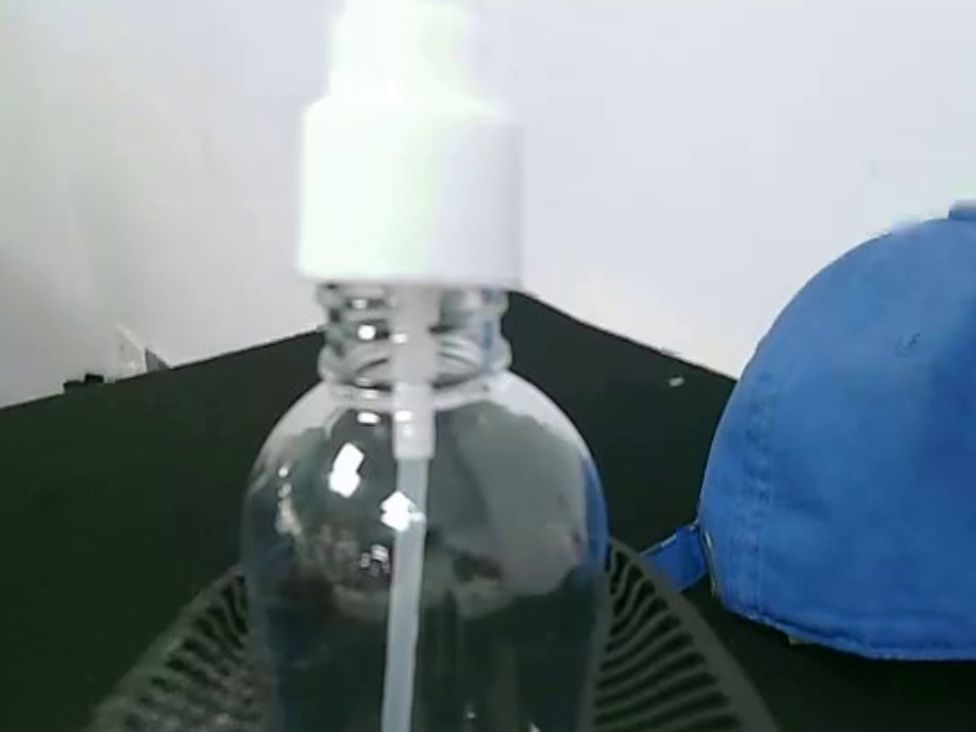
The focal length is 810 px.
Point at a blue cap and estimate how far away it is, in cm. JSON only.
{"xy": [894, 455], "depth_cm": 20.5}
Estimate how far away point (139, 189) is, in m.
1.068
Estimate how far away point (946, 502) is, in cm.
20.2
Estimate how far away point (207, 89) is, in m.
0.830
